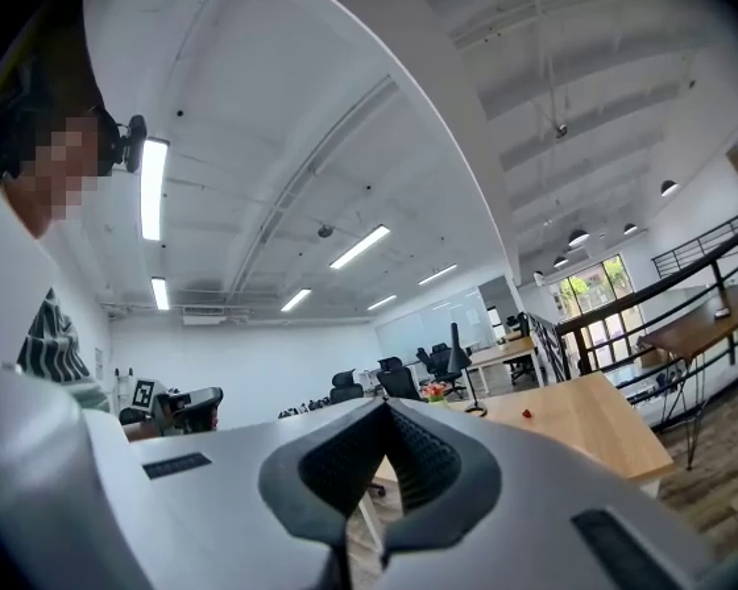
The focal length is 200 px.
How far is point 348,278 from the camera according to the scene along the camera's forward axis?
5.97 metres

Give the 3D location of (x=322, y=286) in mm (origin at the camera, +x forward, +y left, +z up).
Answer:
(6013, 1426, 265)

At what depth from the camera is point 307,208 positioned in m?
3.02

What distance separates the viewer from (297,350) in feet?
18.46

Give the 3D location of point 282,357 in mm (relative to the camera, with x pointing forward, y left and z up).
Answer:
(5244, 2442, -1729)

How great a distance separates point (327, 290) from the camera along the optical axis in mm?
6401

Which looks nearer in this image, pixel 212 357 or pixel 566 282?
pixel 212 357

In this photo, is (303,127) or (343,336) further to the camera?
(343,336)

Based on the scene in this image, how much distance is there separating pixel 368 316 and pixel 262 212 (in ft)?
17.31

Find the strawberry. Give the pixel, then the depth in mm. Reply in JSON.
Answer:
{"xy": [525, 412], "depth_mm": 622}

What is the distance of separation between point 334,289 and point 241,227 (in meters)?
3.85

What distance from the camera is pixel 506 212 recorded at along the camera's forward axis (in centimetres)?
162.0

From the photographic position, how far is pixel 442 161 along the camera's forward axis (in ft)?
8.60

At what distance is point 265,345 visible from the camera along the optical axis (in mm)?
5085

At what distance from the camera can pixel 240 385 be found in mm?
4197

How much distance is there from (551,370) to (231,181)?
5219mm

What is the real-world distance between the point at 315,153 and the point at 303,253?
8.087 ft

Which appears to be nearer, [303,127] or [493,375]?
[303,127]
